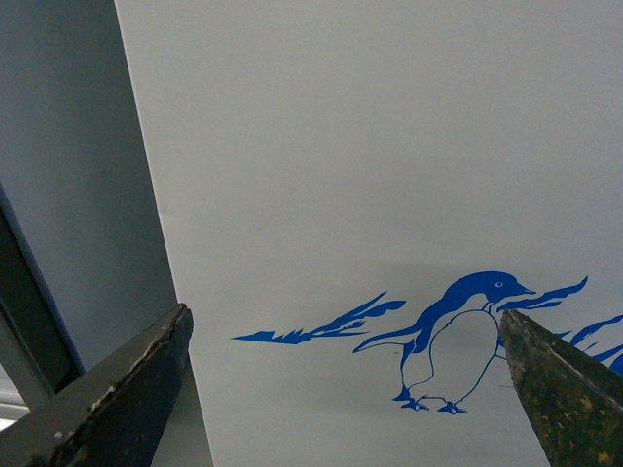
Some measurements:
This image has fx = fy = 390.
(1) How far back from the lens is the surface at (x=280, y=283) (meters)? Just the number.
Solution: 0.236
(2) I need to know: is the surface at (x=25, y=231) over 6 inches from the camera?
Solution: Yes.
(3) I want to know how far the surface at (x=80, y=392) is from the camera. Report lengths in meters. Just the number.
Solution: 0.066
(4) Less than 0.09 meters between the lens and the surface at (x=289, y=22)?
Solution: No.
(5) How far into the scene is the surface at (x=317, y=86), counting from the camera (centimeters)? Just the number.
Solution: 17.6
